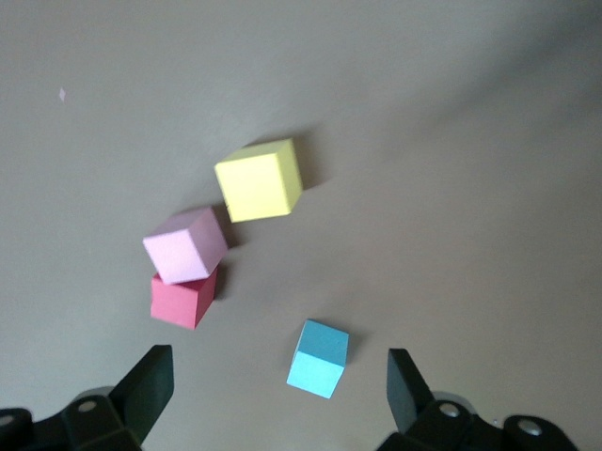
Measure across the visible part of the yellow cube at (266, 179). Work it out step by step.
Actual size ≈ 8.1 cm
Opposite edges: (221, 190), (298, 173)
Size in pixels = √((298 − 221)² + (190 − 173)²) = 79 px
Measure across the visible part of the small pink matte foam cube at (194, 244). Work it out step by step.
Actual size ≈ 8.3 cm
Opposite edges: (153, 262), (221, 233)
Size in pixels = √((221 − 153)² + (262 − 233)²) = 74 px
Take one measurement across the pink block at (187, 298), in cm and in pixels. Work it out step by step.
Actual size ≈ 7.6 cm
Opposite edges: (152, 297), (213, 299)
Size in pixels = √((213 − 152)² + (299 − 297)²) = 61 px
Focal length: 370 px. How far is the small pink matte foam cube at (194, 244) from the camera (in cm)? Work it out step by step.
Depth = focal length × actual size ÷ size in pixels = 370 × 8.3 ÷ 74 = 41.5 cm
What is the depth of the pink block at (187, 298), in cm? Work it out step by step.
Depth = focal length × actual size ÷ size in pixels = 370 × 7.6 ÷ 61 = 46.1 cm
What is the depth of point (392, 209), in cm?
39.4
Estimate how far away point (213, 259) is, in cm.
41.7
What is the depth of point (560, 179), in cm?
34.9
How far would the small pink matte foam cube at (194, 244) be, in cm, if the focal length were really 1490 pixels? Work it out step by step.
Depth = focal length × actual size ÷ size in pixels = 1490 × 8.3 ÷ 74 = 167.1 cm
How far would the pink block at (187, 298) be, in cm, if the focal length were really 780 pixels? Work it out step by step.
Depth = focal length × actual size ÷ size in pixels = 780 × 7.6 ÷ 61 = 97.2 cm
